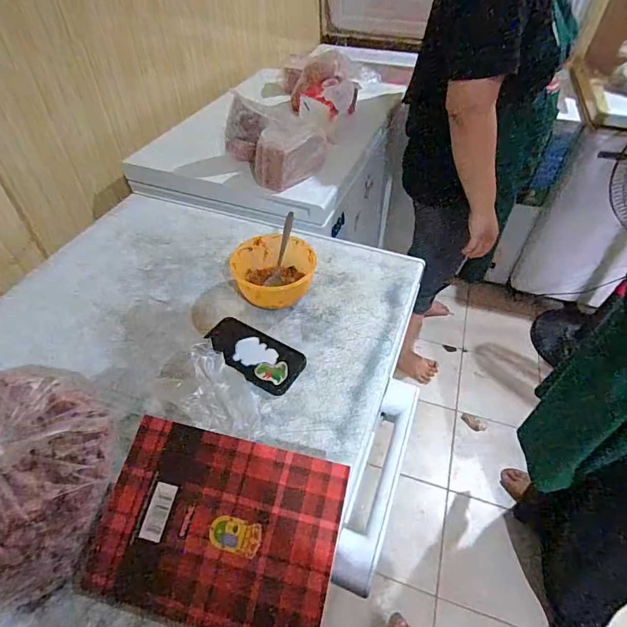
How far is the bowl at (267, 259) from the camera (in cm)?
67.8
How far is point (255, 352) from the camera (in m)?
0.600
